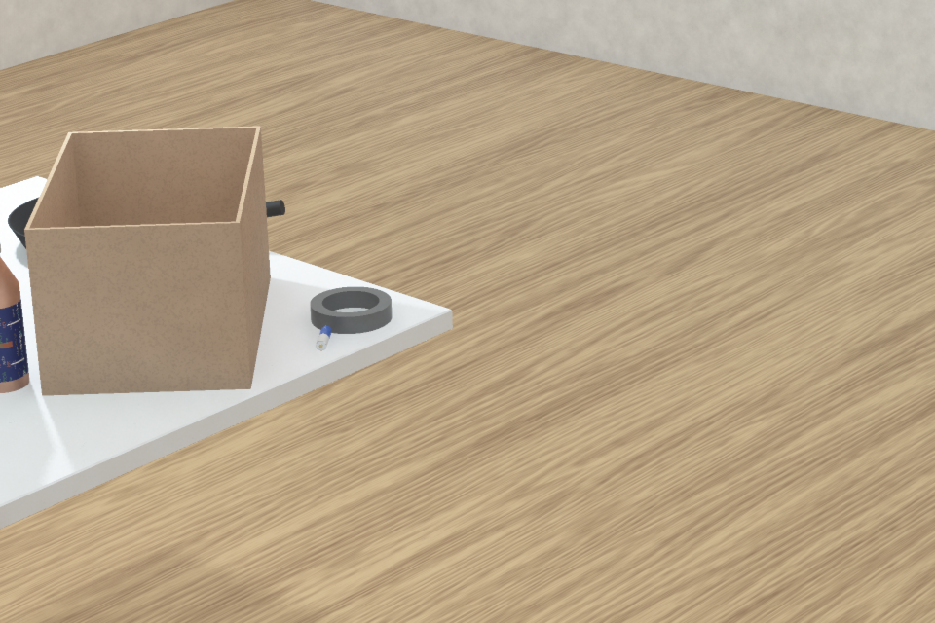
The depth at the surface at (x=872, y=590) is 417 centimetres.
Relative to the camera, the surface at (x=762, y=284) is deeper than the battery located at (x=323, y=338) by 232 centimetres.
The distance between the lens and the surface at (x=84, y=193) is 335 centimetres.
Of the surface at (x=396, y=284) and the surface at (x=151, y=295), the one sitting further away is the surface at (x=396, y=284).
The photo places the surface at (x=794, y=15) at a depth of 663 centimetres.
